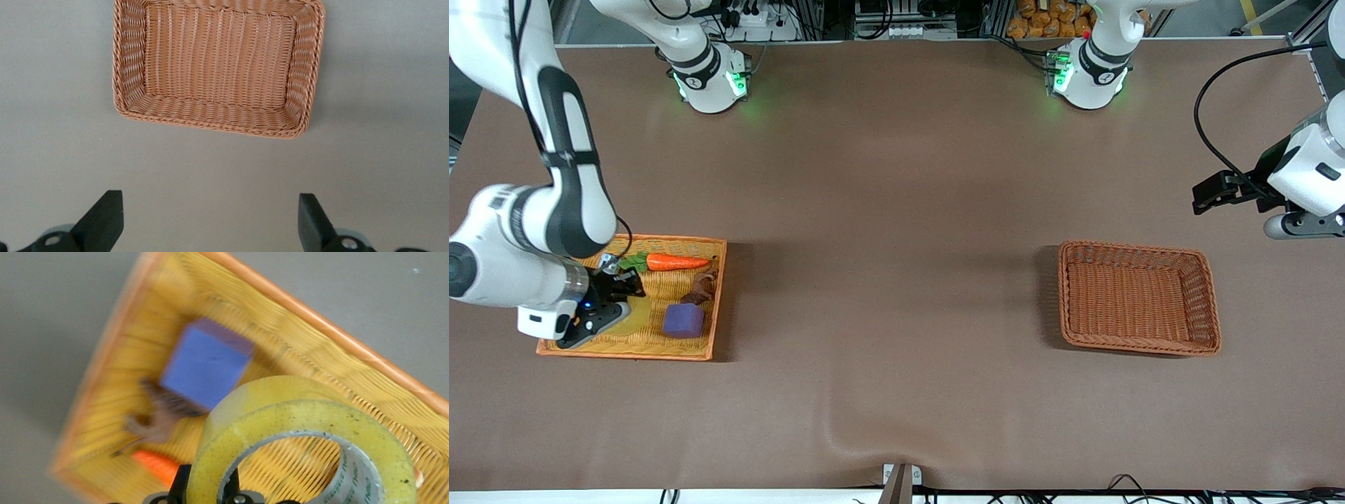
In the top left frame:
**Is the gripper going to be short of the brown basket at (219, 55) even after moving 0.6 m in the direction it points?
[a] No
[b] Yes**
[a]

